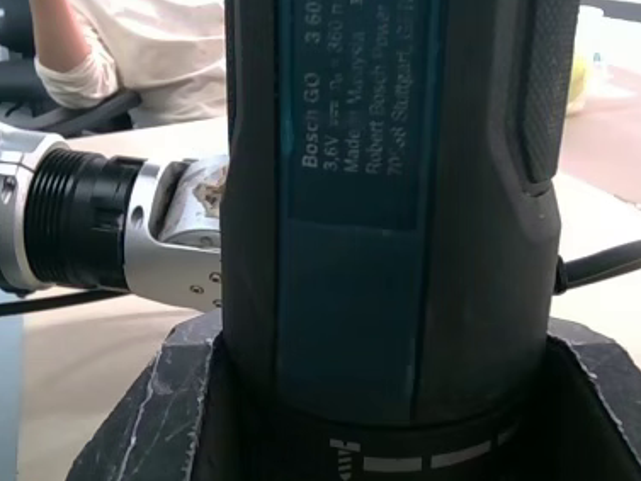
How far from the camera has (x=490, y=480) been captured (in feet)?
0.246

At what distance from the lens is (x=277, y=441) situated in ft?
0.244

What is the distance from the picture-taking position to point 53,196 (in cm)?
25.7

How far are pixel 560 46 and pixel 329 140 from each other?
0.078 ft

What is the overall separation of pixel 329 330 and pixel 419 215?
0.015 meters

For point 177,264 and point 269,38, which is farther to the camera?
point 177,264

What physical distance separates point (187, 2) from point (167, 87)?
0.144 m

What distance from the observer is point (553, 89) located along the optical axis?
64mm

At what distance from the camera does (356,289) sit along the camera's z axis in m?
0.065

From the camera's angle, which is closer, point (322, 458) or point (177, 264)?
point (322, 458)

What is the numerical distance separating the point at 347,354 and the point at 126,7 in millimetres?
1161

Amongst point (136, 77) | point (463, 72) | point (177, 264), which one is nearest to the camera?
point (463, 72)

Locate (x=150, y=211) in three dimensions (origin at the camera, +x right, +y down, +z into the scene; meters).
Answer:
(-0.064, -0.011, 0.252)

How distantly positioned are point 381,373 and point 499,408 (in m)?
0.015

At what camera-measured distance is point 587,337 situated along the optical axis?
76 mm

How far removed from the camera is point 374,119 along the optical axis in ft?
0.201

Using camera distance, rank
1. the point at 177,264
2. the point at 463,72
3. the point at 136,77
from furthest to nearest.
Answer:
1. the point at 136,77
2. the point at 177,264
3. the point at 463,72

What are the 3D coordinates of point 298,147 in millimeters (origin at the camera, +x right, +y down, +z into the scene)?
(-2, -9, 63)

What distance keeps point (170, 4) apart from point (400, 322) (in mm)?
1152

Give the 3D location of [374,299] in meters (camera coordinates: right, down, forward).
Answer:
(0.005, 0.006, 0.065)

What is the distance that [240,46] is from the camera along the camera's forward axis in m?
0.065

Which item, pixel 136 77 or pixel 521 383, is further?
pixel 136 77

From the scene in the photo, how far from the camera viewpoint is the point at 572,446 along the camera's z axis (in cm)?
6.9
